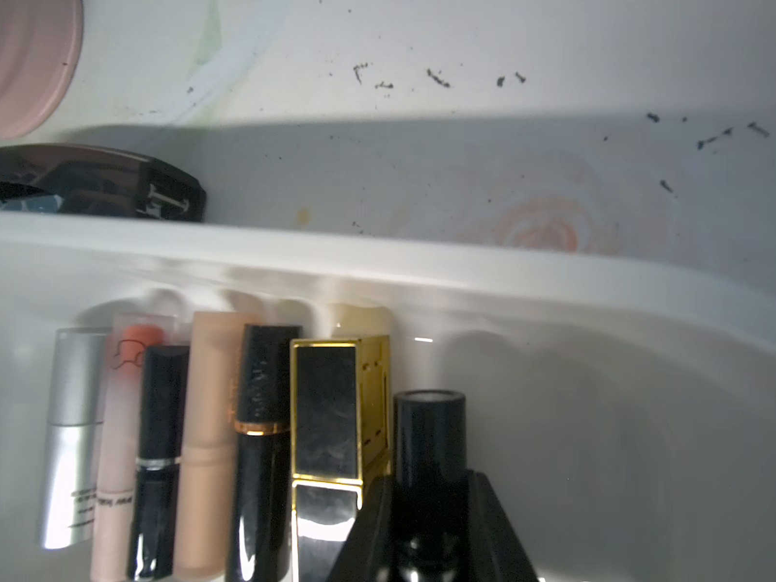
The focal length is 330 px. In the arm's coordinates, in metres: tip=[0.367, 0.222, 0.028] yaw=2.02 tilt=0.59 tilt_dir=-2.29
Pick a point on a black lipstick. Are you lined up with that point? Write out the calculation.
Black lipstick: at (429, 429)
Going straight down, the gripper lands at: (422, 486)
Gap right in the picture ≈ 0.006 m
Gap up in the picture ≈ 0.021 m
Picture right, in the arm's axes = (cos(yaw), sin(yaw)) = (cos(2.02), sin(2.02)) = (-0.434, 0.901)
Picture up, in the arm's axes = (-sin(yaw), cos(yaw)) = (-0.901, -0.434)
Move = gap right · picture right + gap up · picture up = 0.006 · (-0.434, 0.901) + 0.021 · (-0.901, -0.434) = (-0.022, -0.004) m
New position = tip + move = (0.367, 0.222) + (-0.022, -0.004) = (0.345, 0.218) m
Distance to move = √((-0.022)² + (-0.004)²) = 0.022 m
Lined up (within 0.02 m)? 0.022 ≥ 0.02, so no
